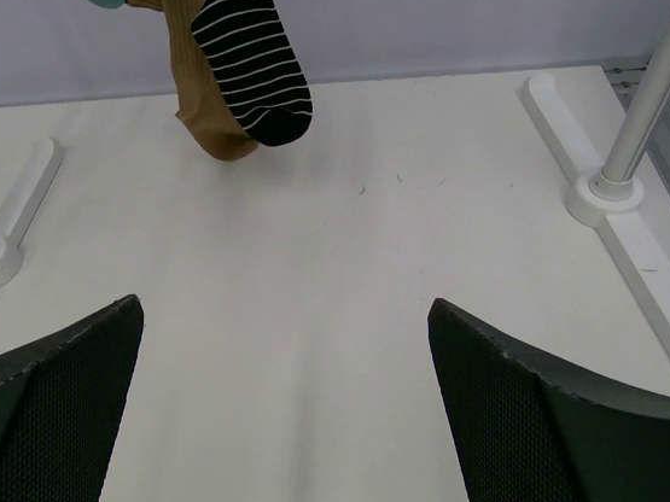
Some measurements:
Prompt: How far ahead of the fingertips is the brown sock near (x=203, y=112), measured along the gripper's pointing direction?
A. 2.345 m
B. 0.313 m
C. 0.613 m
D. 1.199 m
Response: B.

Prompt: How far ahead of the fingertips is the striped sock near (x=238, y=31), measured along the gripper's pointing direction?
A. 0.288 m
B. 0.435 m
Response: A.

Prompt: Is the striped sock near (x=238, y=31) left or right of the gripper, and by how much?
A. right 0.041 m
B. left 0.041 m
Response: B.

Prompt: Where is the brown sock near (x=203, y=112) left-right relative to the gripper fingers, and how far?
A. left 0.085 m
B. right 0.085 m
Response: A.

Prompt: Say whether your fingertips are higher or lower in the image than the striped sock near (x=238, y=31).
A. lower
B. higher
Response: A.

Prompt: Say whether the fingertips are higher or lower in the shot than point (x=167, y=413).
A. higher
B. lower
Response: A.

